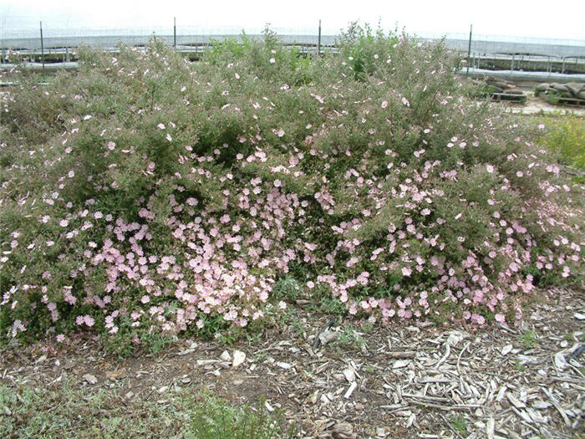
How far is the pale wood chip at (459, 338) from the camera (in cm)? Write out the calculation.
Edges: (447, 343), (465, 331)
Actual size ≈ 13.5 cm
Size in pixels = √((465 - 447)² + (343 - 331)²) = 22 px
Focal length ≈ 510 px
Distance from the camera = focal length × actual size / size in pixels = 510 × 13.5 / 22 = 313.0 cm
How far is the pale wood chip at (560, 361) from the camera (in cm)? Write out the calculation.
Edges: (560, 351), (560, 371)
Actual size ≈ 11.7 cm
Size in pixels = 371 - 351 = 20 px
Distance from the camera = focal length × actual size / size in pixels = 510 × 11.7 / 20 = 298.4 cm
